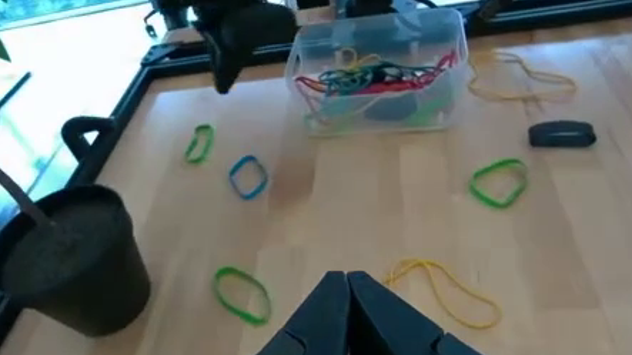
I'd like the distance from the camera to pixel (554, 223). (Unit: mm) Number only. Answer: 418
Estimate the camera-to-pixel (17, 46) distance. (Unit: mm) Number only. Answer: 3532
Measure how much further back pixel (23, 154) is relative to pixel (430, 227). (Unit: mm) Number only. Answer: 1882
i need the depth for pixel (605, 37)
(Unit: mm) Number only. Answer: 620
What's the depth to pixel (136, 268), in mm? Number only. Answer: 397
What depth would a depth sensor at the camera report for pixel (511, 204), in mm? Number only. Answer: 442
